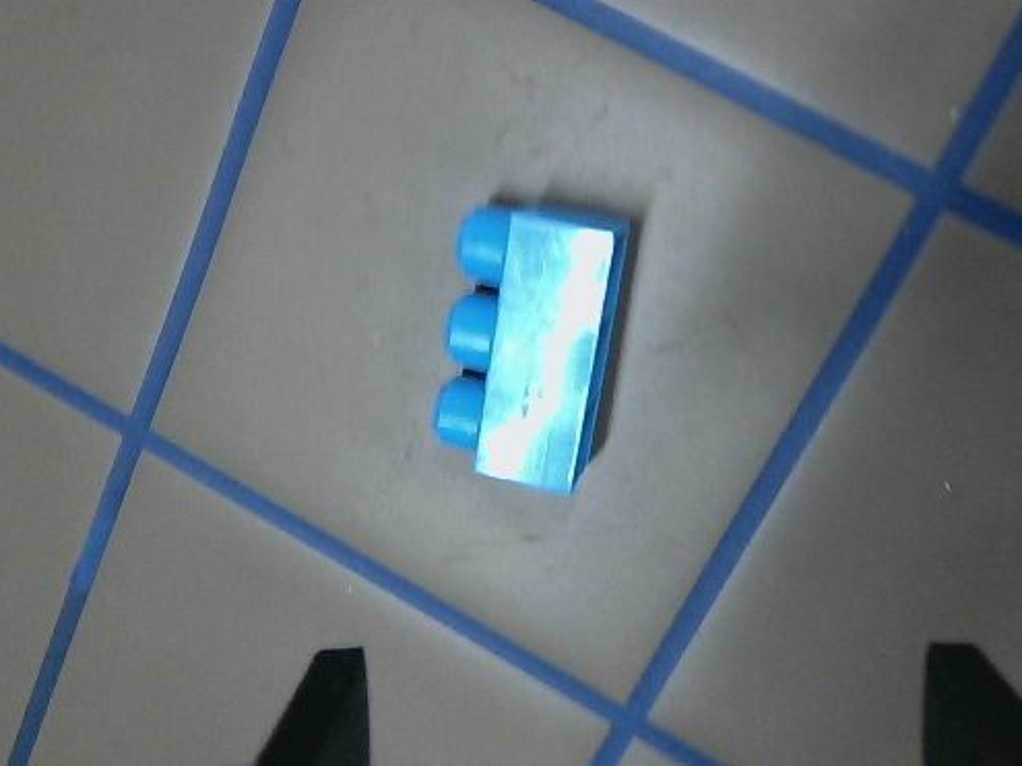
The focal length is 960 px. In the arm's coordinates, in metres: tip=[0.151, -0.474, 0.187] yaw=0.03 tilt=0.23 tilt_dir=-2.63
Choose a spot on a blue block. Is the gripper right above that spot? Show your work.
Blue block: at (533, 331)
Spot straight below the gripper: (720, 366)
Offset right in the image: about -0.059 m
Offset up in the image: about 0.019 m
Image right, in the arm's axes = (cos(yaw), sin(yaw)) = (cos(0.03), sin(0.03)) = (1.000, 0.030)
Image up, in the arm's axes = (-sin(yaw), cos(yaw)) = (-0.030, 1.000)
Move = offset right * image right + offset up * image up = -0.059 * (1.000, 0.030) + 0.019 * (-0.030, 1.000) = (-0.060, 0.017) m
Goal = tip + move = (0.151, -0.474) + (-0.060, 0.017) = (0.091, -0.457) m
Distance to move = sqrt((-0.060)^2 + 0.017^2) = 0.062 m
Lined up (within 0.02 m)? 0.062 >= 0.02, so no
